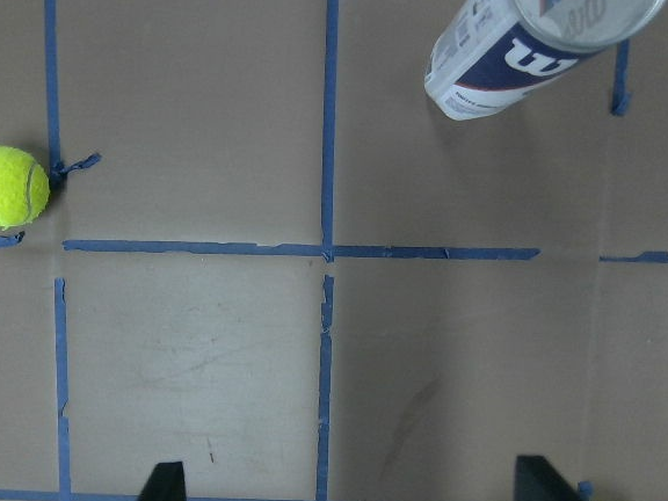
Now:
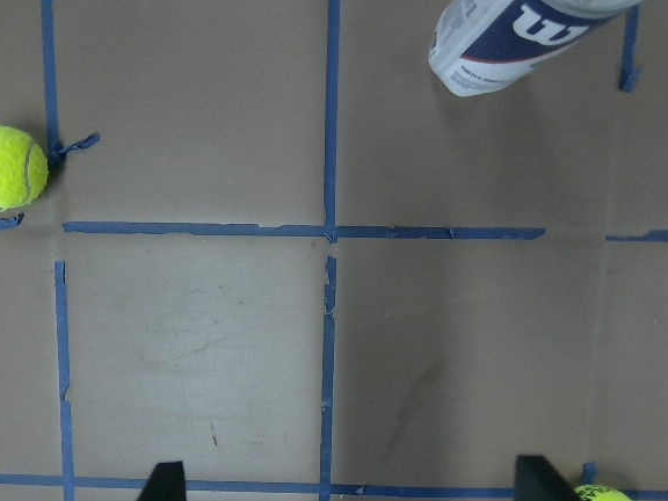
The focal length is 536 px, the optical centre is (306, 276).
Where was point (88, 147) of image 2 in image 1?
[89, 167]
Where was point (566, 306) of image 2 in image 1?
[560, 326]
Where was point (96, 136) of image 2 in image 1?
[97, 156]
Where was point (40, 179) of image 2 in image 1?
[41, 198]
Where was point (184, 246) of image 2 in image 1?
[183, 264]
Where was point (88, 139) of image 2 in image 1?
[89, 159]
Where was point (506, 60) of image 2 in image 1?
[498, 88]
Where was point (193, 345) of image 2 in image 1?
[191, 362]
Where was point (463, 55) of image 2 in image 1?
[457, 82]
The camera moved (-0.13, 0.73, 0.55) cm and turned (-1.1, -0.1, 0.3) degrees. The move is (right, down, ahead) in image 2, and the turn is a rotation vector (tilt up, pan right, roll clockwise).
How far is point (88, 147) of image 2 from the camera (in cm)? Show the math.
Same point in image 1: (89, 167)
Lens distortion: small
Without the rotation = (89, 167) rotated by (1.1, 0.1, -0.3) degrees = (89, 157)
Disparity in y = 157 - 147 = 10 px
Pixels from centre = 157 - 276 = -119 px
Depth = (focal length * move down - pixels from centre * move ahead) / disparity = (536 * 0.73 - (-119) * 0.55) / 10 = (391.28 - (-65.45)) / 10 = 456.73 / 10 = 45.7 cm
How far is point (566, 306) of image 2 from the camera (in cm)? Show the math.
Same point in image 1: (560, 326)
Lens distortion: small
Without the rotation = (560, 326) rotated by (1.1, 0.1, -0.3) degrees = (561, 314)
Disparity in y = 314 - 306 = 8 px, too small to triangulate
Estimated depth ≈ 47.3 cm
